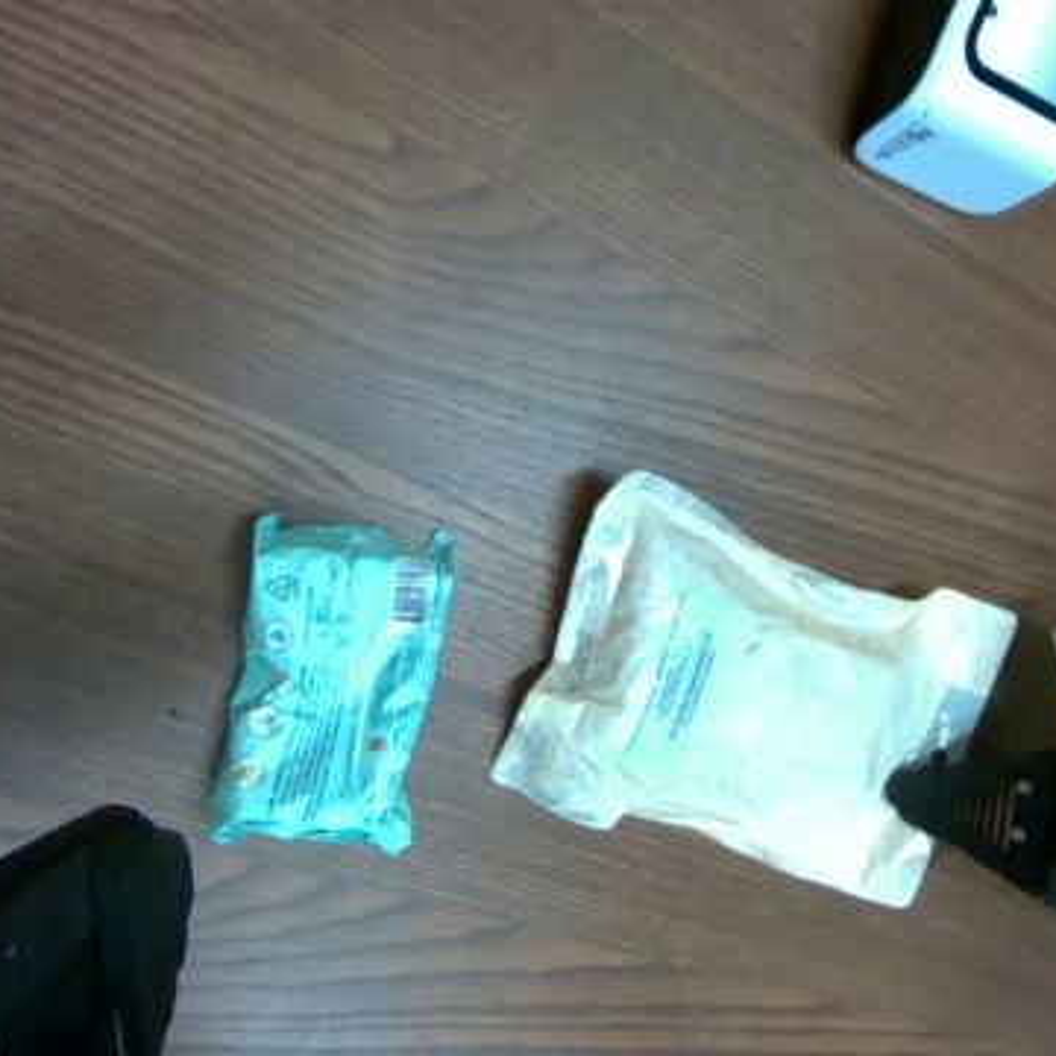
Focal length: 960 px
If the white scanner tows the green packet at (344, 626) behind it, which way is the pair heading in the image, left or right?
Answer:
right
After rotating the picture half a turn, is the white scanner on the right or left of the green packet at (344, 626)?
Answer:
left
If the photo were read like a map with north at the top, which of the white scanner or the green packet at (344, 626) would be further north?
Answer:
the white scanner
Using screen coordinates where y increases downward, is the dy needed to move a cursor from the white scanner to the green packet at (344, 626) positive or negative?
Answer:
positive
